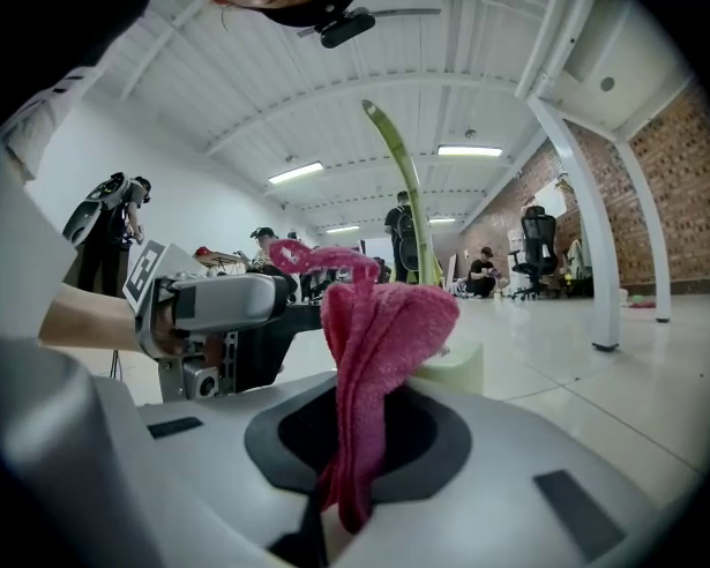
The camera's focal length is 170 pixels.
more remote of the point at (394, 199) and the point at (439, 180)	The point at (394, 199)
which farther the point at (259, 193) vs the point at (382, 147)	The point at (259, 193)
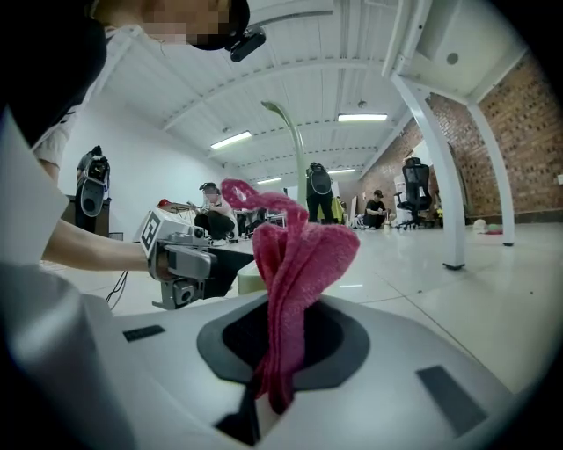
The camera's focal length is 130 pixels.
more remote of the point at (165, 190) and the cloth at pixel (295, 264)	The point at (165, 190)
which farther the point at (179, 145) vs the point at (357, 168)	The point at (357, 168)
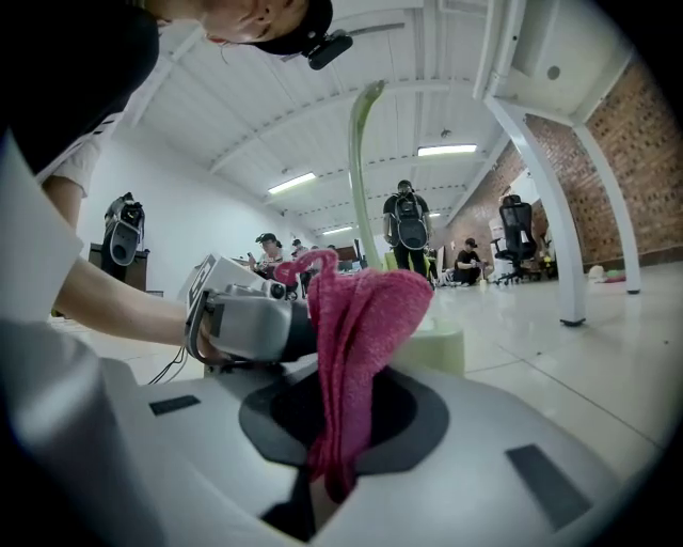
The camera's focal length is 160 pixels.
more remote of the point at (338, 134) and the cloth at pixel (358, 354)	The point at (338, 134)
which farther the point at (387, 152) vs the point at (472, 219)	The point at (472, 219)
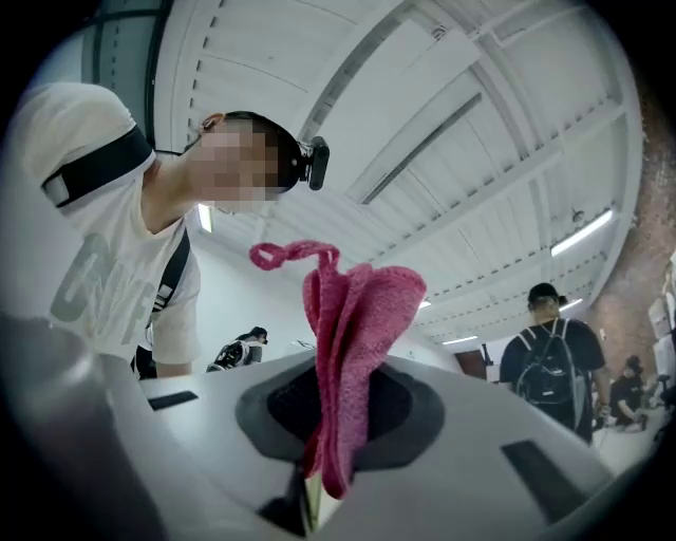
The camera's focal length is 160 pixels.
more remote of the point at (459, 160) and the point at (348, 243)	The point at (348, 243)
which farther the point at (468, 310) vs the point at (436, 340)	The point at (436, 340)
